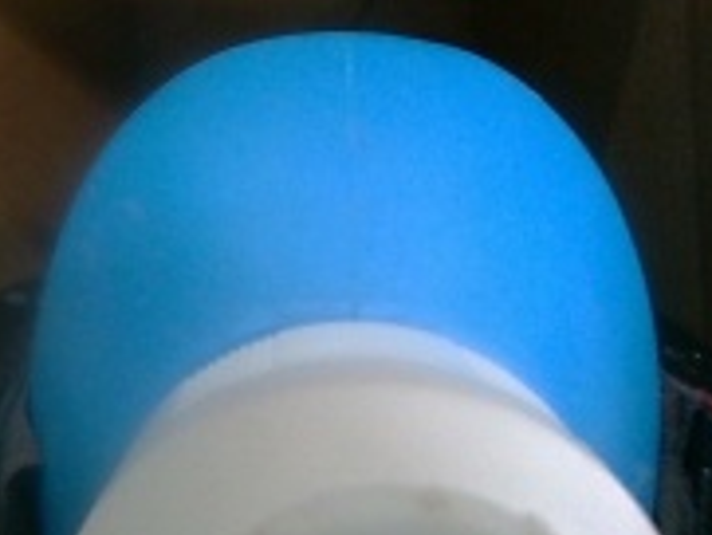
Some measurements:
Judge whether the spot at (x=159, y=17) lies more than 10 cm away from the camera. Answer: yes
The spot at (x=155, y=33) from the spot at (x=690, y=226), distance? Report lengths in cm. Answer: 17.2 cm
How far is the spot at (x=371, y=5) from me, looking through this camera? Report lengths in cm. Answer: 22.6 cm
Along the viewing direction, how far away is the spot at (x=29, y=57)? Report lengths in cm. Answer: 14.5 cm
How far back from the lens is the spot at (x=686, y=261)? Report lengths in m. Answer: 0.090 m
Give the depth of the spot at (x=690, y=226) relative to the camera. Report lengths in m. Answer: 0.088 m
